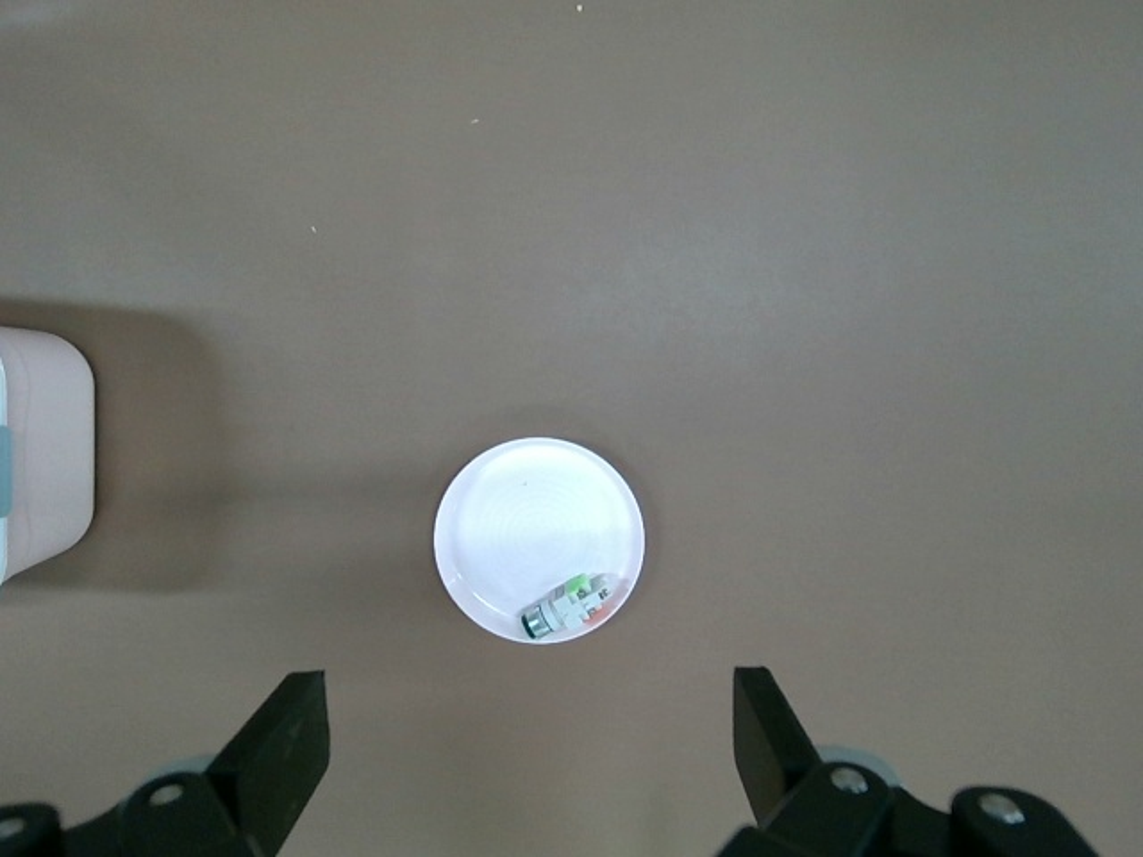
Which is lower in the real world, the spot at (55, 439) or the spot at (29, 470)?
spot at (55, 439)
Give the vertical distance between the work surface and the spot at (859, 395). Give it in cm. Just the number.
0.0
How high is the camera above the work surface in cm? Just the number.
60.7
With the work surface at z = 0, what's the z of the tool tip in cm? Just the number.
45.0
